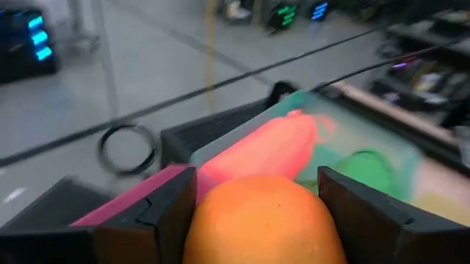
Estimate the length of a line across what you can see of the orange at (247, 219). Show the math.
Actual span ~ 4.9 cm
Endpoints: (193, 219), (332, 219)
Span in the image = 332 - 193 = 139 px
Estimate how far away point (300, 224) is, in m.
0.075
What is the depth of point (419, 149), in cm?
42.0
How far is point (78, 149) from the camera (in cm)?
128.3
